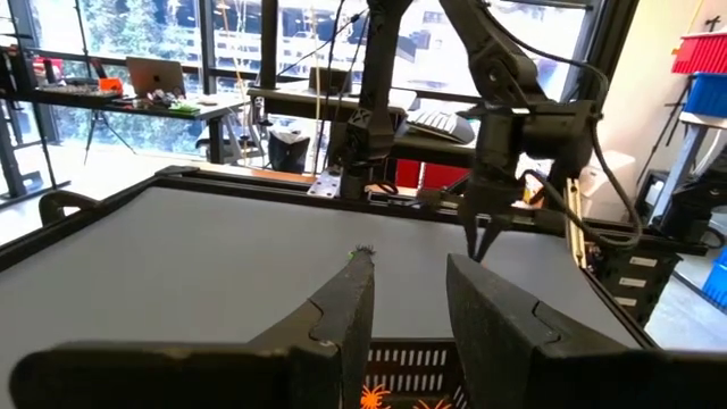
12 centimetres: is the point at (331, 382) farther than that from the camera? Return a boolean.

False

